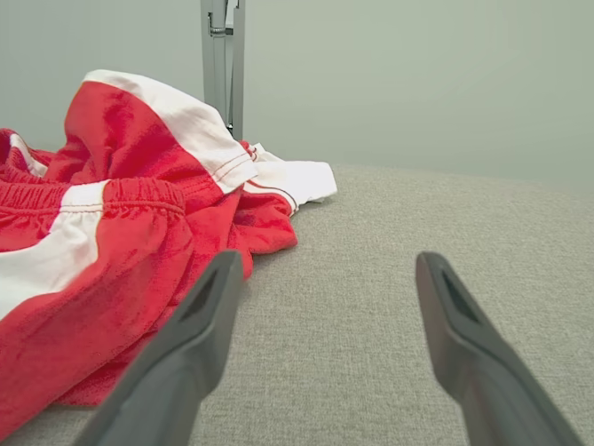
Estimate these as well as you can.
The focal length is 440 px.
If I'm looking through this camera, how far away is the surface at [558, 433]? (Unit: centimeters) 5.9 cm
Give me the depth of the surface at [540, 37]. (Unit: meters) 0.679 m
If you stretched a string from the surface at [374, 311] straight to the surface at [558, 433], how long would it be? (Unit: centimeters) 20.0 cm
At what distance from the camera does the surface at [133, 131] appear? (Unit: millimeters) 257 mm
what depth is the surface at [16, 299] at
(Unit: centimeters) 16.9 cm
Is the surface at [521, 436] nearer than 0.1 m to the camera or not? yes
